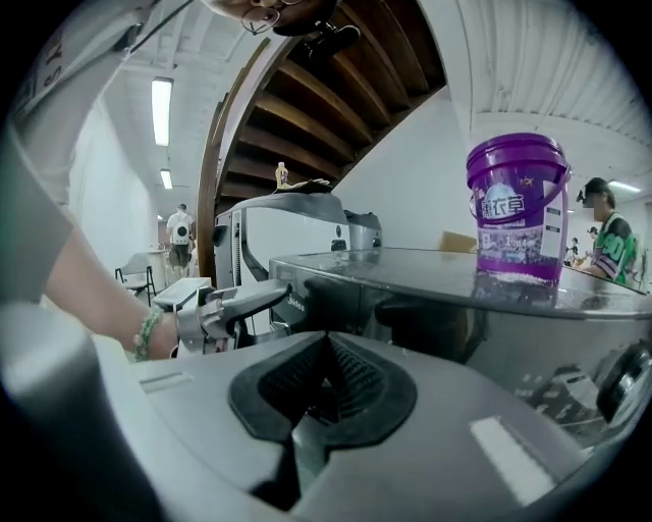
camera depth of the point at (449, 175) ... 104 cm
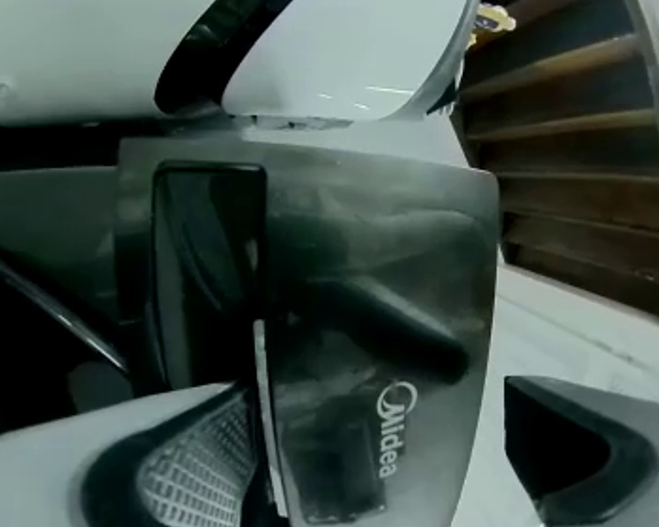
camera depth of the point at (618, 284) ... 112 cm
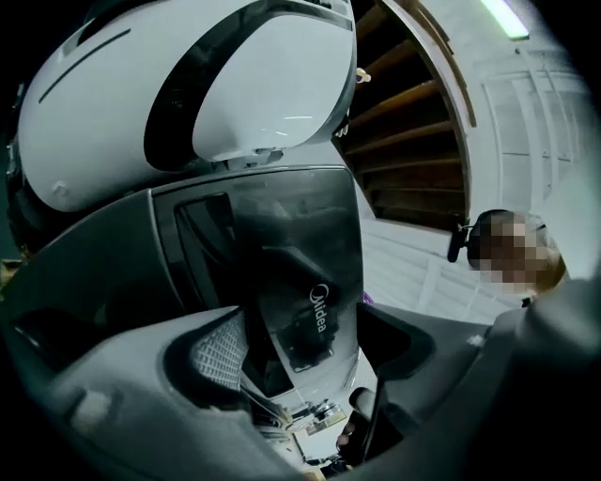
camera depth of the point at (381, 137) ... 99 cm
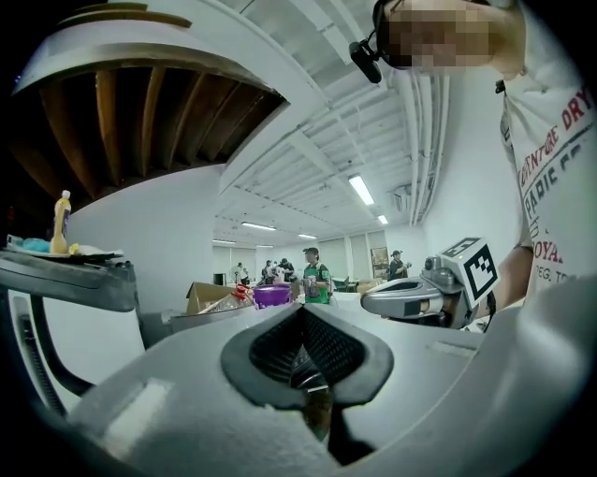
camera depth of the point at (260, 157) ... 153 cm
